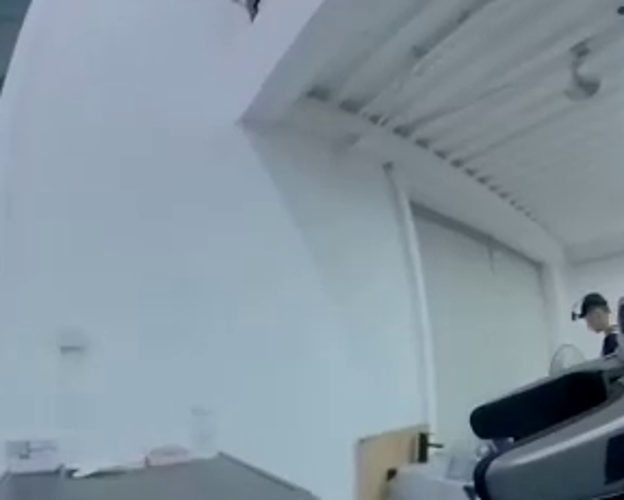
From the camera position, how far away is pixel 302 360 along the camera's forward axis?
4.896 feet

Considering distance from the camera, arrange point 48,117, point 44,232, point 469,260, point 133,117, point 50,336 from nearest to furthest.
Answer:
1. point 50,336
2. point 44,232
3. point 48,117
4. point 133,117
5. point 469,260

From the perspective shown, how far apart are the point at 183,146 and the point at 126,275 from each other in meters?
0.705

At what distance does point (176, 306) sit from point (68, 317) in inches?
16.69

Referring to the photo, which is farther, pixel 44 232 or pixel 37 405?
pixel 44 232

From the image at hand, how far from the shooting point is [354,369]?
5.541 ft

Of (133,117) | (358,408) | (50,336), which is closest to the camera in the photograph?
(50,336)

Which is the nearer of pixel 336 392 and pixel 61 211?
pixel 61 211

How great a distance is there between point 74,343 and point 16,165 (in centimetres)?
77.7

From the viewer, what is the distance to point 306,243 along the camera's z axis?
175.3 centimetres

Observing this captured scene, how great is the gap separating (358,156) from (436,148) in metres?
0.806

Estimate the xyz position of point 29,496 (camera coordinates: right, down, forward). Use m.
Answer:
(-0.461, 0.408, 0.305)

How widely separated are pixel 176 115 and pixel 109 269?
0.867 metres

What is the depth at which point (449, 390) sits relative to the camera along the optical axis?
7.961 ft

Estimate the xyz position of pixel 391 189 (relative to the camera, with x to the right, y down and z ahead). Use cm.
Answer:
(54.6, -42.1, 248.4)

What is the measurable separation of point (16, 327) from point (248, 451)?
1.046 m

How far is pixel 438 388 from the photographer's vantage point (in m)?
2.337

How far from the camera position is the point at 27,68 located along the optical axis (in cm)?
116.6

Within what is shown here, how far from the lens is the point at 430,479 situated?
1.432 meters

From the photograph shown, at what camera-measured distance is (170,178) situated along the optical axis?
1391 mm

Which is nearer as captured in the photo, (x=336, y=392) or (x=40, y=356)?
(x=40, y=356)

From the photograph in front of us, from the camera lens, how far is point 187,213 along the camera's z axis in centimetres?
138.0

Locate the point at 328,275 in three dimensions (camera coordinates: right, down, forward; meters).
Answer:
(0.084, 0.131, 1.776)
